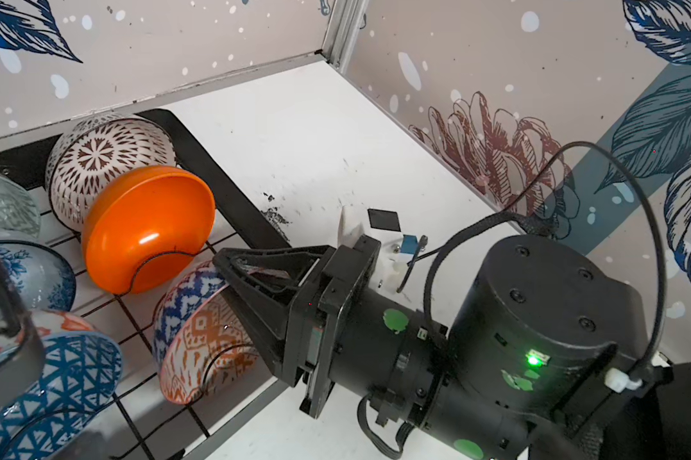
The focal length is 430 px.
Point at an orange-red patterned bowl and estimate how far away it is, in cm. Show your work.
Pixel: (194, 359)
Endpoints: (172, 287), (213, 380)
Size in the image = sqrt((213 - 172)**2 + (380 - 287)**2) = 102 px
Physical size ~ 6.9 cm
Depth = focal length * physical size / size in the image = 430 * 6.9 / 102 = 29.1 cm
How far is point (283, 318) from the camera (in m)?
0.247
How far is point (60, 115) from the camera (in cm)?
52.3
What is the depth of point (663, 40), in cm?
46.4
